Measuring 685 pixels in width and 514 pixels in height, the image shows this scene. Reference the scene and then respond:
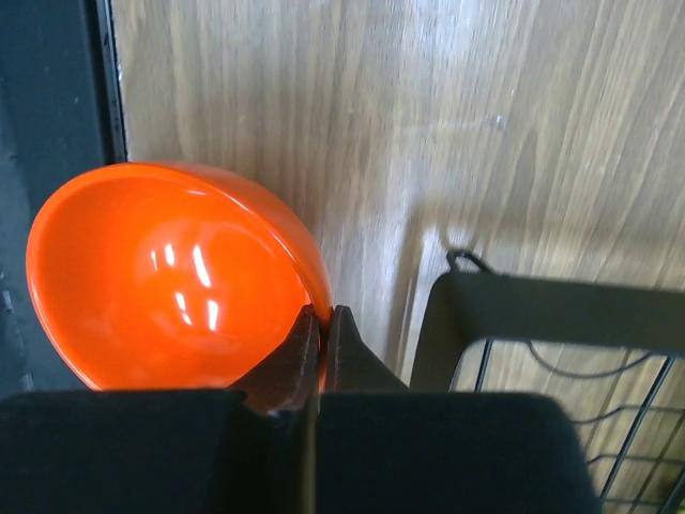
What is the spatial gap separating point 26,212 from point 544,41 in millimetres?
247

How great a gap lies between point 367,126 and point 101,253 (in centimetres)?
11.8

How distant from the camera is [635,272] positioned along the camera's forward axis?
20.7 cm

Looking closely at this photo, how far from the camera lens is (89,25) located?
0.169m

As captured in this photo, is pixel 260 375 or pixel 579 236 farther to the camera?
pixel 579 236

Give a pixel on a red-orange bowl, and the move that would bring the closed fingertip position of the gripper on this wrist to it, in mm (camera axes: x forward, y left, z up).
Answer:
[161,278], offset (22, 69, 12)

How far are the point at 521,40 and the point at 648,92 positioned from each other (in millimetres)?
59

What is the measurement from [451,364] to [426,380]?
31mm

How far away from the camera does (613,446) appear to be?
254 mm

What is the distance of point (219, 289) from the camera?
176 mm

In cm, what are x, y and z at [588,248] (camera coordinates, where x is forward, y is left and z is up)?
(20.2, -11.8, 0.5)

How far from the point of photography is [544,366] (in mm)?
232

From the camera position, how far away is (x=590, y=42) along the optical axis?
0.165m

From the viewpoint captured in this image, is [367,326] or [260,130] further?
[367,326]

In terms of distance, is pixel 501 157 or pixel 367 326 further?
pixel 367 326

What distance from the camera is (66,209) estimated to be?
13.5cm

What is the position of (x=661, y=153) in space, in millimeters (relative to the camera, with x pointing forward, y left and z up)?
(182, -139, 46)

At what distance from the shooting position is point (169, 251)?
6.61 inches
